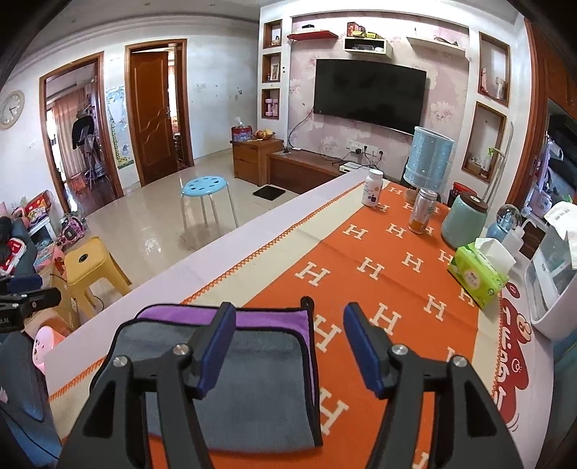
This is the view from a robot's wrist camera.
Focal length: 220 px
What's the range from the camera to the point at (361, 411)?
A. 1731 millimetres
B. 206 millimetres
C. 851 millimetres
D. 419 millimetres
B
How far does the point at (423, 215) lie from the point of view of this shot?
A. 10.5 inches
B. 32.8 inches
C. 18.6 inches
C
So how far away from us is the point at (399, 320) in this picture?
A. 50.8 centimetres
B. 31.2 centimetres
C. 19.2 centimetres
B
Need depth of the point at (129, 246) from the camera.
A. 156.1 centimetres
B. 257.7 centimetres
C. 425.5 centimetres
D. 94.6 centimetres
A
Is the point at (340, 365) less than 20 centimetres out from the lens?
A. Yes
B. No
B
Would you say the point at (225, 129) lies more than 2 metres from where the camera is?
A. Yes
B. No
A
